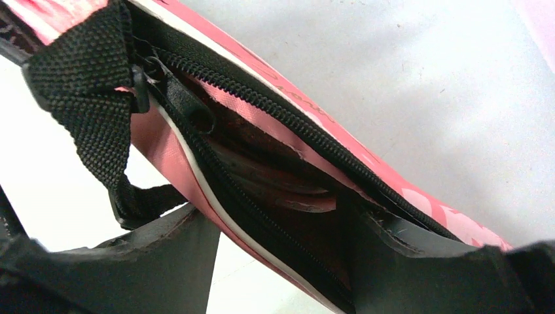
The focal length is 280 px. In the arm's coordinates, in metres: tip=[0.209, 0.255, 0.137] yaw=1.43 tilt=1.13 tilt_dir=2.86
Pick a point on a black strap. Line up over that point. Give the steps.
Black strap: pixel (76, 72)
Going straight down, the gripper lands at: (278, 191)
Offset right in the image: about -0.071 m
Offset up in the image: about 0.020 m
Image right, in the arm's axes = (cos(yaw), sin(yaw)) = (cos(1.43), sin(1.43)) = (0.140, 0.990)
Image up, in the arm's axes = (-sin(yaw), cos(yaw)) = (-0.990, 0.140)
Move = offset right * image right + offset up * image up = -0.071 * (0.140, 0.990) + 0.020 * (-0.990, 0.140) = (-0.030, -0.067) m
Goal = tip + move = (0.209, 0.255) + (-0.030, -0.067) = (0.179, 0.188) m
Distance to move = sqrt((-0.030)^2 + (-0.067)^2) = 0.073 m
Lined up before the move (within 0.02 m)? 0.073 >= 0.02, so no
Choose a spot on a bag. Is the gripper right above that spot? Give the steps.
Bag: pixel (143, 78)
Going straight down, the gripper lands at: (278, 191)
Offset right in the image: about -0.057 m
Offset up in the image: about 0.022 m
Image right, in the arm's axes = (cos(yaw), sin(yaw)) = (cos(1.43), sin(1.43)) = (0.140, 0.990)
Image up, in the arm's axes = (-sin(yaw), cos(yaw)) = (-0.990, 0.140)
Move = offset right * image right + offset up * image up = -0.057 * (0.140, 0.990) + 0.022 * (-0.990, 0.140) = (-0.030, -0.053) m
Goal = tip + move = (0.209, 0.255) + (-0.030, -0.053) = (0.179, 0.202) m
Distance to move = sqrt((-0.030)^2 + (-0.053)^2) = 0.061 m
Lined up (within 0.02 m)? 0.061 >= 0.02, so no
